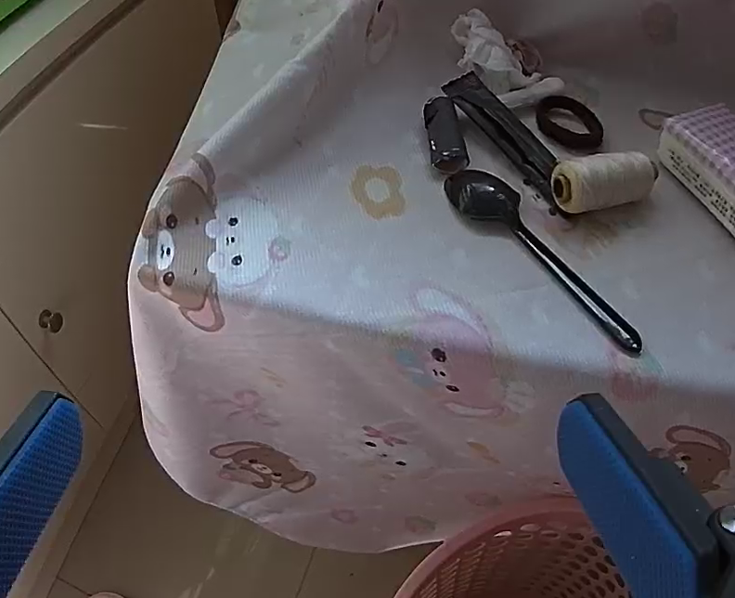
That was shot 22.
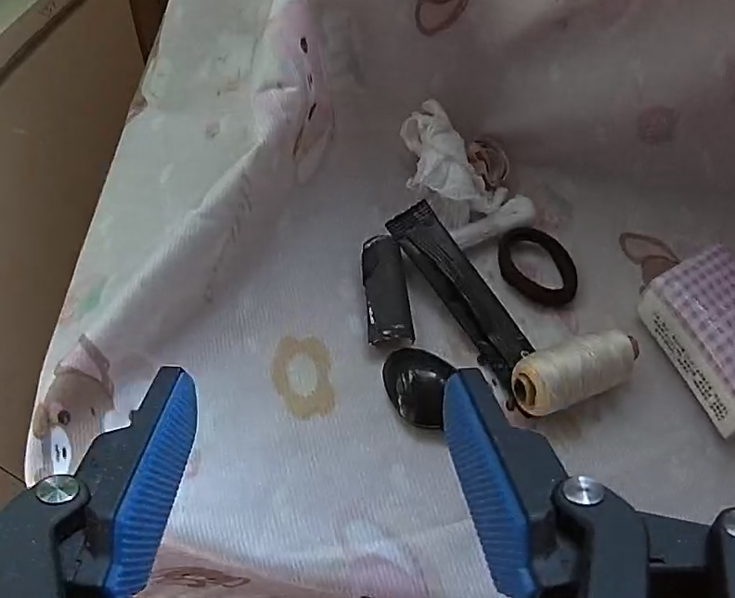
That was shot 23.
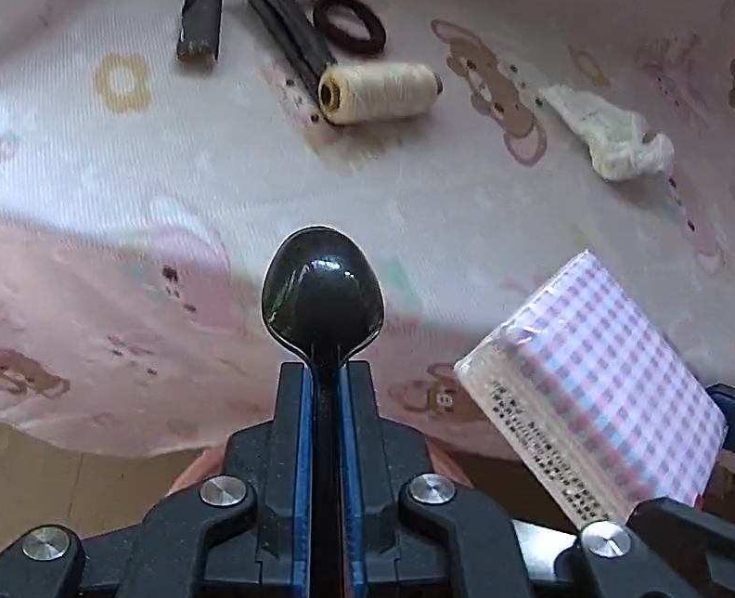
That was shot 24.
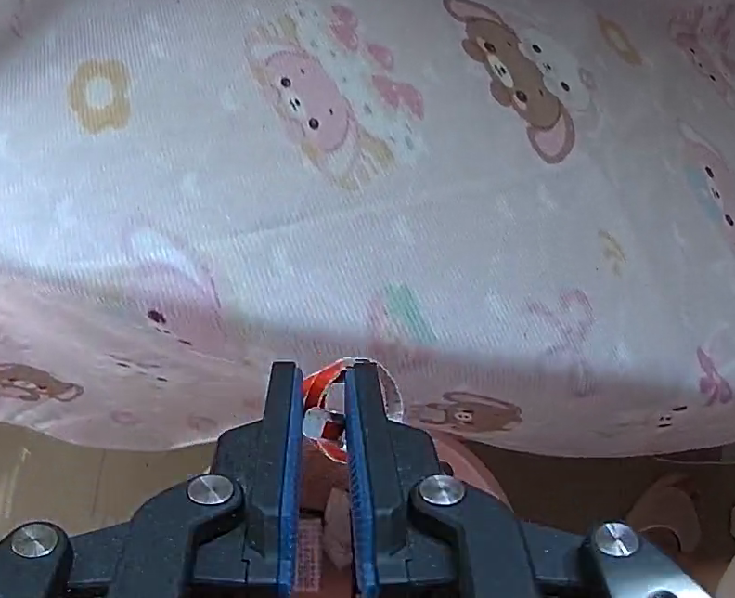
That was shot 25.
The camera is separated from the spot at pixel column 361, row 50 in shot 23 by 25 centimeters.
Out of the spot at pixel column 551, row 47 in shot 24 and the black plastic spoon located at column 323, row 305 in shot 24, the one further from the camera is the spot at pixel column 551, row 47 in shot 24.
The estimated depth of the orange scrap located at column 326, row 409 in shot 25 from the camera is 12 centimeters.
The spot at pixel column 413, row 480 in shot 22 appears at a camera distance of 37 centimeters.
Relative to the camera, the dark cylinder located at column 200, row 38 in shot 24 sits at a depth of 21 centimeters.
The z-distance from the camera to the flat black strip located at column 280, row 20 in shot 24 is 23 centimeters.
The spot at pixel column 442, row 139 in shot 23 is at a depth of 25 centimeters.
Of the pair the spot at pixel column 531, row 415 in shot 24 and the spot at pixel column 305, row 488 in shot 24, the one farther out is the spot at pixel column 531, row 415 in shot 24.
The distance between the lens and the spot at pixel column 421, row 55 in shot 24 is 26 centimeters.
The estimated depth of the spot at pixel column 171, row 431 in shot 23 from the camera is 10 centimeters.
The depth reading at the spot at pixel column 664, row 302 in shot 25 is 21 centimeters.
